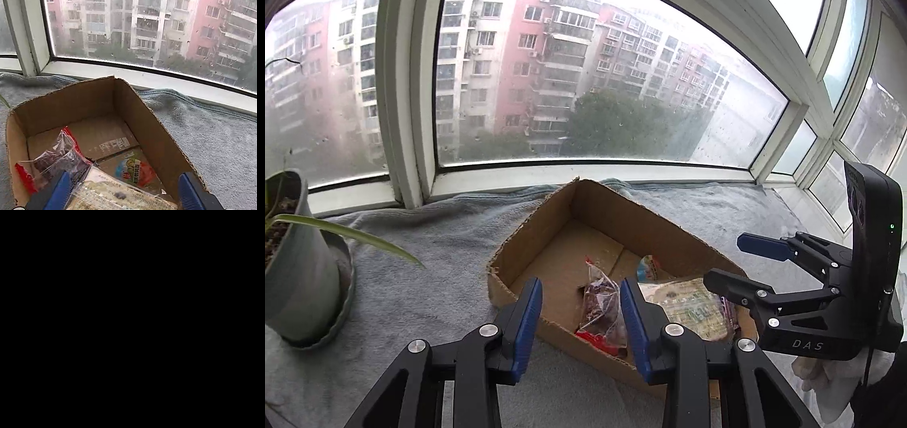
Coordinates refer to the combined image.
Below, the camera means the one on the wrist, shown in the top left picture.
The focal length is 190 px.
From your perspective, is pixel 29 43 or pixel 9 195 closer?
pixel 9 195

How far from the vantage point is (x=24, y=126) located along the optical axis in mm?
248

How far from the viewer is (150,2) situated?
280 mm

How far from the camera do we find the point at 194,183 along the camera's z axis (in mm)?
91

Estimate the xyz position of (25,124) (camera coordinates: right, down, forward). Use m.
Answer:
(-0.148, 0.025, 0.248)

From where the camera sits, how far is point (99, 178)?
0.629ft

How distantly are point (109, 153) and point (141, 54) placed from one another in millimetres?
191

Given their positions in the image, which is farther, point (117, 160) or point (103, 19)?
point (103, 19)

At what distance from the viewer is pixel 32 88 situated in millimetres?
350

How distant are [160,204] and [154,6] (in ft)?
0.918

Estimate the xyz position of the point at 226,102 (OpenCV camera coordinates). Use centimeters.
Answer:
(18.1, -0.7, 32.7)

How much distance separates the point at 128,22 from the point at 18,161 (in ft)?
0.882

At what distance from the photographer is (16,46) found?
1.006 ft

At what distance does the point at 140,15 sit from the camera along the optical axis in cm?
30.0

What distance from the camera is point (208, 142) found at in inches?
10.94

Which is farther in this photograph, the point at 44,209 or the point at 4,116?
the point at 4,116

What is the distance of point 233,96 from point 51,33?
14.87 inches
